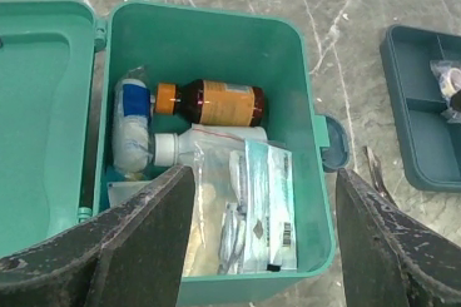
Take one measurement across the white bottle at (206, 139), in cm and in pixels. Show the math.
Physical size ~ 9.9 cm
Opposite edges: (155, 151), (262, 128)
Size in the image = sqrt((262 - 155)**2 + (151 - 128)**2) = 109 px
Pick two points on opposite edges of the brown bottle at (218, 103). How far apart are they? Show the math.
Physical size ~ 9.7 cm
Opposite edges: (157, 95), (261, 110)
Size in the image = sqrt((261 - 157)**2 + (110 - 95)**2) = 105 px
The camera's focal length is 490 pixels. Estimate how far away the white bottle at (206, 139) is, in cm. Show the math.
Depth = focal length * physical size / size in the image = 490 * 9.9 / 109 = 44.5 cm
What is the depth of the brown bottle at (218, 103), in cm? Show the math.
Depth = focal length * physical size / size in the image = 490 * 9.7 / 105 = 45.3 cm
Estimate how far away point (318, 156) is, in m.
0.363
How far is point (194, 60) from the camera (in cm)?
45.0
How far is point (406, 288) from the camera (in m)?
0.067
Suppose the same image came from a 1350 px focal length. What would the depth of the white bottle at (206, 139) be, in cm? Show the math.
Depth = focal length * physical size / size in the image = 1350 * 9.9 / 109 = 122.6 cm
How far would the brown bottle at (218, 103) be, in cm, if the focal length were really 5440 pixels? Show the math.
Depth = focal length * physical size / size in the image = 5440 * 9.7 / 105 = 502.6 cm
